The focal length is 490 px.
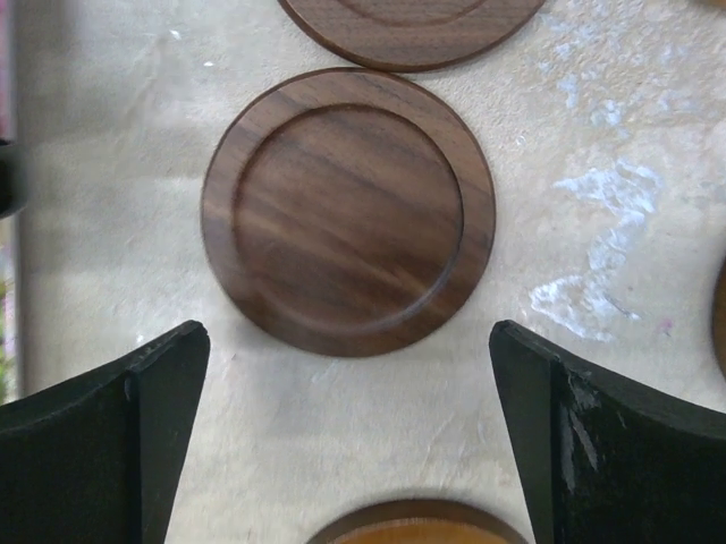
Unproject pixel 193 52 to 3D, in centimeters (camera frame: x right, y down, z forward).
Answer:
(-4.9, -6.4, 14.2)

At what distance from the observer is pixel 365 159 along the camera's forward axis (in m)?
0.146

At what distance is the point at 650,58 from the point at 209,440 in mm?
189

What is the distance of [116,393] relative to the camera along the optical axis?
9.2 centimetres

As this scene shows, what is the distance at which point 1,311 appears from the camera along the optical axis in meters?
0.160

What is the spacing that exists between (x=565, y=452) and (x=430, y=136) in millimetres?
90

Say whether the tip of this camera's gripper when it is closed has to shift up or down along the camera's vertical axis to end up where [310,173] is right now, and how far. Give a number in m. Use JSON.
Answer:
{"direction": "up", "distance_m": 0.047}

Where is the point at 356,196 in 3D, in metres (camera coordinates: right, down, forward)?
(-0.002, -0.023, 0.149)

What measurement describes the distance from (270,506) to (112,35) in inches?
6.64

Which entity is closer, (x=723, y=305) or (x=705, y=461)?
(x=705, y=461)

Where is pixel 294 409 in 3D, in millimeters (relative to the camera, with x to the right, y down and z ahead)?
(-25, 49, 175)

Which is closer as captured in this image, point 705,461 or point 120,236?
point 705,461

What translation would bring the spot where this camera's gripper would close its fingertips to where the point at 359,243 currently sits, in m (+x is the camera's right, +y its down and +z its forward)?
(0.003, -0.027, 0.003)

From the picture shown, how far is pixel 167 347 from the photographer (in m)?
0.118

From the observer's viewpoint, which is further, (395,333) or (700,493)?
(395,333)

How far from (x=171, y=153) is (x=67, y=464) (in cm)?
10.0

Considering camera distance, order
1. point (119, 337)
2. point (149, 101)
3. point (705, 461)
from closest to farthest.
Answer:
point (705, 461)
point (149, 101)
point (119, 337)

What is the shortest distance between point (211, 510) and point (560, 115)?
18.6 centimetres

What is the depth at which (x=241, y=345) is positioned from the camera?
16.8 centimetres

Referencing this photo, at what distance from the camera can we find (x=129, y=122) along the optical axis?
148 millimetres

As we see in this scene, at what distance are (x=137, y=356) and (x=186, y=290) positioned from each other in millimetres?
54

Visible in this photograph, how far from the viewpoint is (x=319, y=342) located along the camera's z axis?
16.1cm

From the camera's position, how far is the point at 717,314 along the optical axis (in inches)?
6.39

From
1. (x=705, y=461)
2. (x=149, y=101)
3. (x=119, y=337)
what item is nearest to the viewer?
(x=705, y=461)

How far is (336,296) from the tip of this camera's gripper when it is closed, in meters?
0.013

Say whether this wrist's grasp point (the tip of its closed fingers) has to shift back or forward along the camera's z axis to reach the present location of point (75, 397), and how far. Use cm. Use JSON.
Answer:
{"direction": "back", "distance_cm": 6.3}

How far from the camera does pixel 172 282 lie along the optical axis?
0.161 metres
